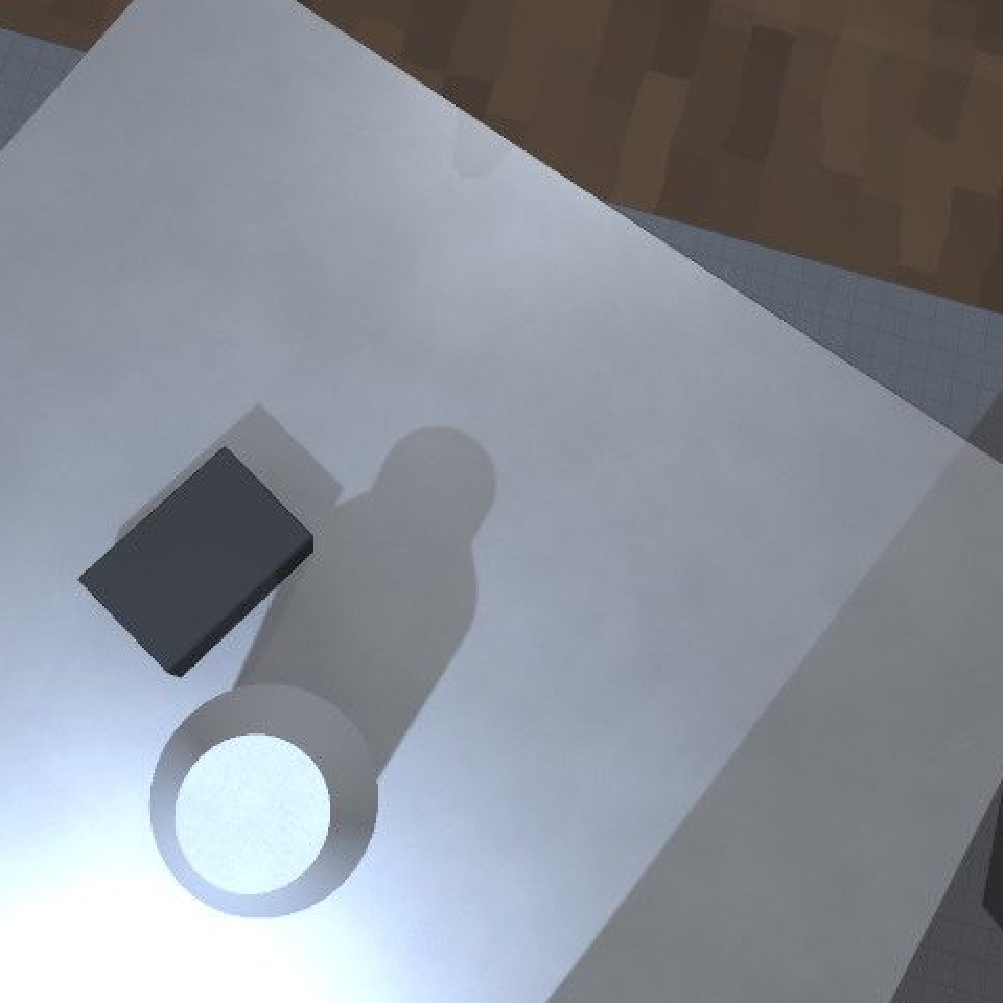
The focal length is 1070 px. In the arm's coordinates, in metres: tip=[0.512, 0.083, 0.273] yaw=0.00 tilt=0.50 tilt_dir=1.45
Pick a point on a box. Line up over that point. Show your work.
Box: at (199, 563)
Going straight down, the gripper lands at: (369, 764)
Error right in the picture ≈ -0.053 m
Error up in the picture ≈ 0.061 m
Picture right, in the arm's axes = (cos(yaw), sin(yaw)) = (cos(0.00), sin(0.00)) = (1.000, 0.000)
Picture up, in the arm's axes = (-sin(yaw), cos(yaw)) = (0.000, 1.000)
Move = error right × picture right + error up × picture up = -0.053 × (1.000, 0.000) + 0.061 × (0.000, 1.000) = (-0.053, 0.061) m
New position = tip + move = (0.512, 0.083) + (-0.053, 0.061) = (0.459, 0.144) m
Length of the move = √((-0.053)² + 0.061²) = 0.081 m
Lined up to begin with (within 0.02 m)? 0.081 ≥ 0.02, so no
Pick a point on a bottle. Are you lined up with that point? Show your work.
Bottle: at (264, 801)
Going straight down, the gripper lands at: (369, 764)
Error right in the picture ≈ -0.026 m
Error up in the picture ≈ -0.003 m
Picture right, in the arm's axes = (cos(yaw), sin(yaw)) = (cos(0.00), sin(0.00)) = (1.000, 0.000)
Picture up, in the arm's axes = (-sin(yaw), cos(yaw)) = (0.000, 1.000)
Move = error right × picture right + error up × picture up = -0.026 × (1.000, 0.000) + (-0.003) × (0.000, 1.000) = (-0.026, -0.003) m
New position = tip + move = (0.512, 0.083) + (-0.026, -0.003) = (0.486, 0.080) m
Length of the move = √((-0.026)² + (-0.003)²) = 0.026 m
Lined up (within 0.02 m)? 0.026 ≥ 0.02, so no
